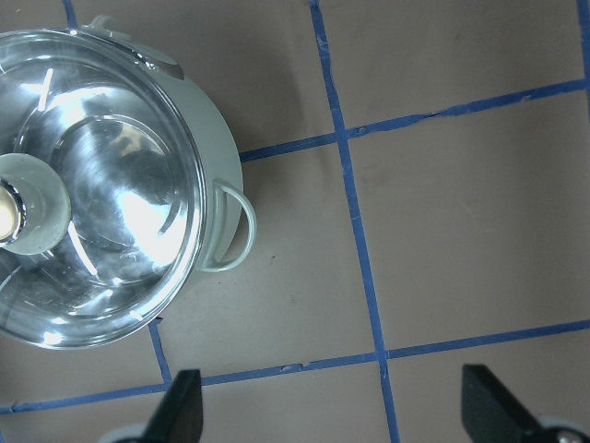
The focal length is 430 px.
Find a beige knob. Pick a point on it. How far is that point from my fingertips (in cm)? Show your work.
Where the fingertips would meet: pixel (329, 379), depth: about 16.0 cm
Beige knob: pixel (9, 207), depth: about 25.9 cm
Forward = object depth - fingertip depth = 25.9 - 16.0 = 9.9 cm
Right of the fingertips: about -18.9 cm
Down from the fingertips: about -6.7 cm
Total distance = sqrt(forward^2 + right^2 + down^2) = sqrt(9.9^2 + (-18.9)^2 + (-6.7)^2) = 22.4 cm
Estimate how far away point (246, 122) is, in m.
0.429
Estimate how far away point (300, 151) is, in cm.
42.9
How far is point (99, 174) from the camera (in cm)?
41.0
